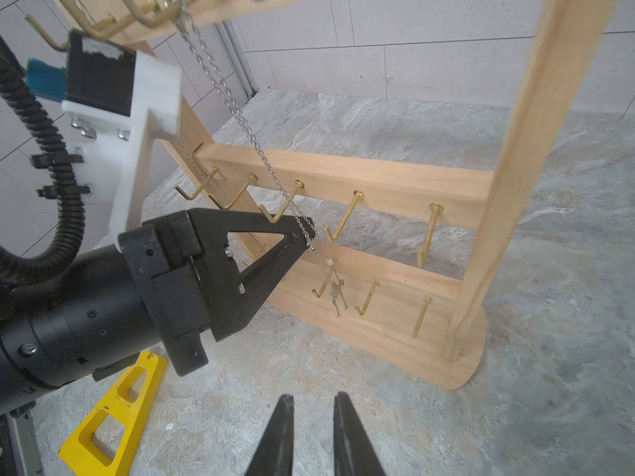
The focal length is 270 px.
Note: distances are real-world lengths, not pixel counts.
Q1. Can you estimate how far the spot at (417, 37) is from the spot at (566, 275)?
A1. 15.0 inches

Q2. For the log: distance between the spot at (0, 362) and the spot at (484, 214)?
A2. 8.3 inches

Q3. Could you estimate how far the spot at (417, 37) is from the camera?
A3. 17.2 inches

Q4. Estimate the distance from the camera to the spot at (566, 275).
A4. 10.0 inches

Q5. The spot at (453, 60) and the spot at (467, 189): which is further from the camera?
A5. The spot at (453, 60)

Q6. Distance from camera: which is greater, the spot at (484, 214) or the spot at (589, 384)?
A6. The spot at (589, 384)

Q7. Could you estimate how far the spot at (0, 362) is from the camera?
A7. 4.3 inches

